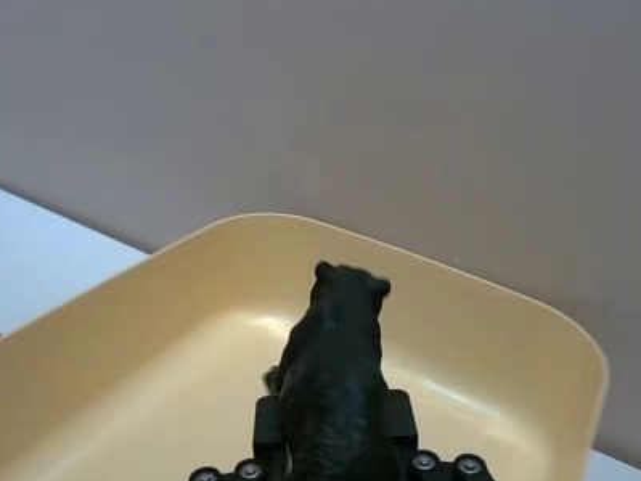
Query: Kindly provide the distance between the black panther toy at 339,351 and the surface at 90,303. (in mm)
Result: approximately 214 mm
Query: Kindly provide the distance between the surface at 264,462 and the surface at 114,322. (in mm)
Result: approximately 226 mm
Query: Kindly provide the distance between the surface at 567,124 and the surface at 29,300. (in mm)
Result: approximately 374 mm
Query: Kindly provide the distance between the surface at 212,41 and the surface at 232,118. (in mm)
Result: approximately 49 mm
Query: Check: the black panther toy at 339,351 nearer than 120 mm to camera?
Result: no
